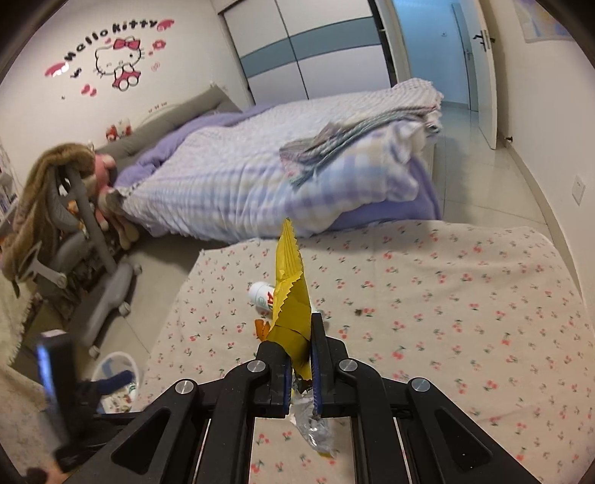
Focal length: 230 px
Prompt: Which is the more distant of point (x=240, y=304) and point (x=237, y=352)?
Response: point (x=240, y=304)

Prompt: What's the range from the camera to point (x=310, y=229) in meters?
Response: 0.409 metres

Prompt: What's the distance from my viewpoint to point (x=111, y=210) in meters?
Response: 1.197 metres

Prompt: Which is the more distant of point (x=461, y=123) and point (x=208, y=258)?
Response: point (x=461, y=123)

